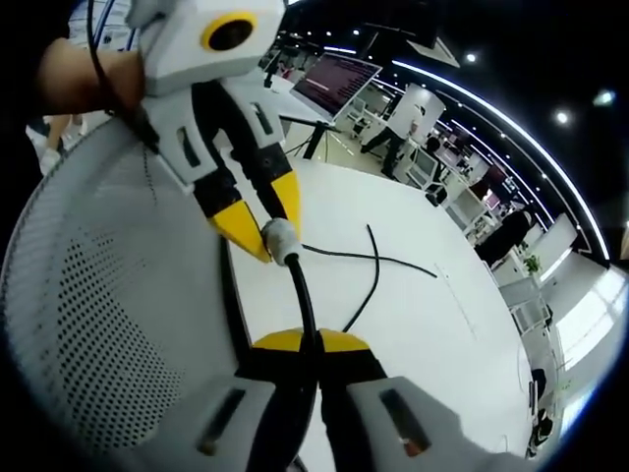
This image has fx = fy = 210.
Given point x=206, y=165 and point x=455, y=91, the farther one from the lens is point x=455, y=91.
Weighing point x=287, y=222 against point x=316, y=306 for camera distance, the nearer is point x=287, y=222.
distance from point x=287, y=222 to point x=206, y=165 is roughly 2.5 inches
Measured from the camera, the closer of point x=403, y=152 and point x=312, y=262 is point x=312, y=262.
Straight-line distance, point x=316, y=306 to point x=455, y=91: 244.8 inches.
